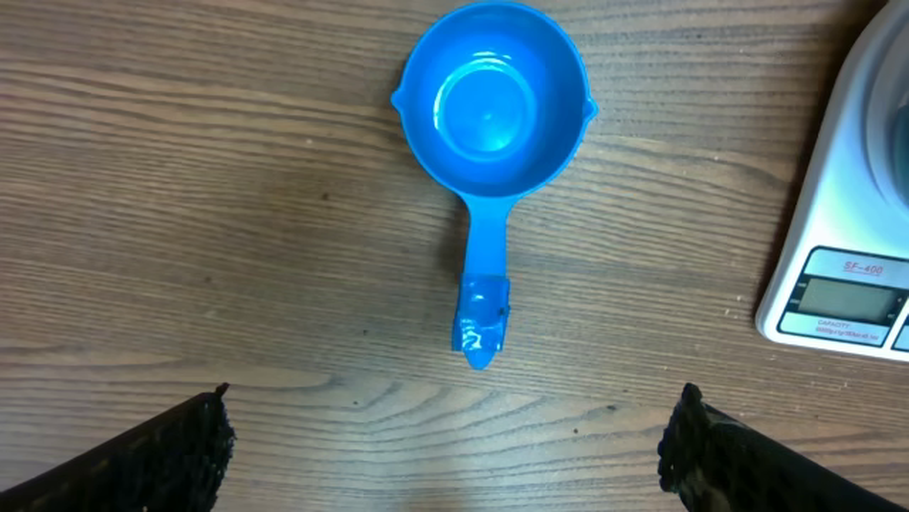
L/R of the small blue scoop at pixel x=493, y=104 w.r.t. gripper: right
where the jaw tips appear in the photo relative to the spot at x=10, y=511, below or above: above
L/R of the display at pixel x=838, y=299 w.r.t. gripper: right
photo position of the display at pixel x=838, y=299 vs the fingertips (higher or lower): higher
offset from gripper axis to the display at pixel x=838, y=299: right: 22.3 cm, then down: 6.7 cm
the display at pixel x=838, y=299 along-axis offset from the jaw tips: 15.7 cm
